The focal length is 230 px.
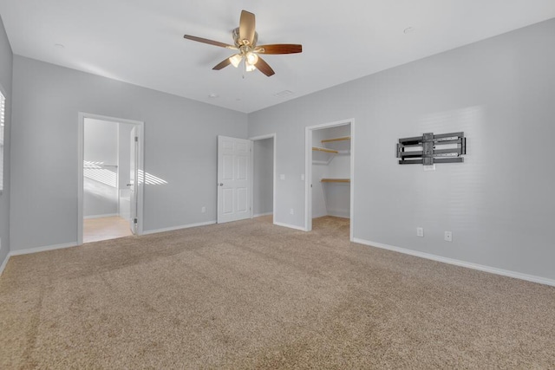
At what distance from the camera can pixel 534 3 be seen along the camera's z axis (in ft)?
7.31

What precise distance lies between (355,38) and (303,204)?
2.99 m

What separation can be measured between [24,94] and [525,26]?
6.29 metres

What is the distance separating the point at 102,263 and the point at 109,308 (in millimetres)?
1280

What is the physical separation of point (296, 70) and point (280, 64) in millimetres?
322

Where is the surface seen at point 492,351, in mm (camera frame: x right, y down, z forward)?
(1368, 1062, 1490)

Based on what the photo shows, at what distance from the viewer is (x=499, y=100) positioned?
2.70 metres

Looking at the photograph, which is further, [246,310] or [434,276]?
[434,276]

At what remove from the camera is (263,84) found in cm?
418

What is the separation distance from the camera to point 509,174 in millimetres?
2648

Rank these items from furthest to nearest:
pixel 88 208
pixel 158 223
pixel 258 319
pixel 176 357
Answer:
pixel 88 208
pixel 158 223
pixel 258 319
pixel 176 357

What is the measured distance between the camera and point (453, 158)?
2.98m

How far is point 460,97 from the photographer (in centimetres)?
295

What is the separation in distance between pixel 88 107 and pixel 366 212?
4.81m

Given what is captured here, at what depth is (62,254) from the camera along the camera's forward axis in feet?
10.7

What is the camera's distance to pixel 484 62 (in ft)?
9.16

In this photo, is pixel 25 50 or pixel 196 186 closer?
pixel 25 50

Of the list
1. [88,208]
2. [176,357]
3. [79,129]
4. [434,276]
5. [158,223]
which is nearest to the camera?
[176,357]

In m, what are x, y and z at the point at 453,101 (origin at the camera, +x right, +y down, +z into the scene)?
(2.26, -1.07, 2.99)

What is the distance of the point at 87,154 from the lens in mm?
6203

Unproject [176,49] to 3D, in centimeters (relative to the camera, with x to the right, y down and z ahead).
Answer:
(-132, -177, 305)

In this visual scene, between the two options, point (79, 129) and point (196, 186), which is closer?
point (79, 129)

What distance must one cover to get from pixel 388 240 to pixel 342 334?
2.33 meters
